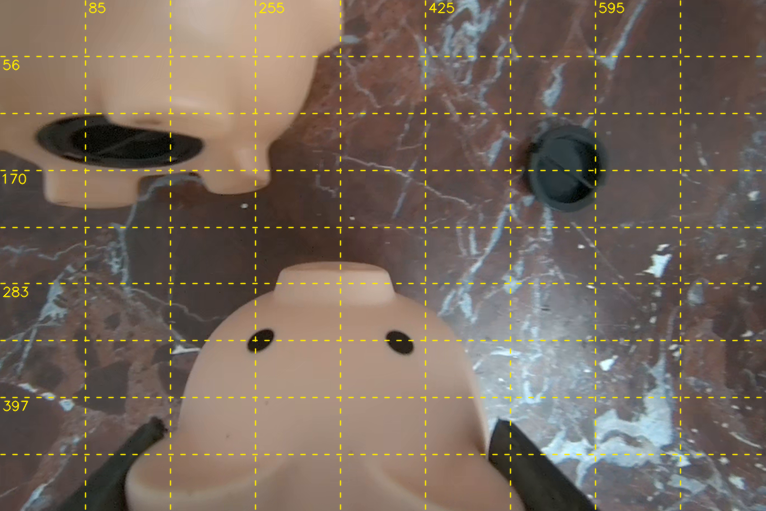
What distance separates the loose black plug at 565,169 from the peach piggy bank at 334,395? My estimate is 6 inches.
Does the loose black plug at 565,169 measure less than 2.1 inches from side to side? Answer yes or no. yes
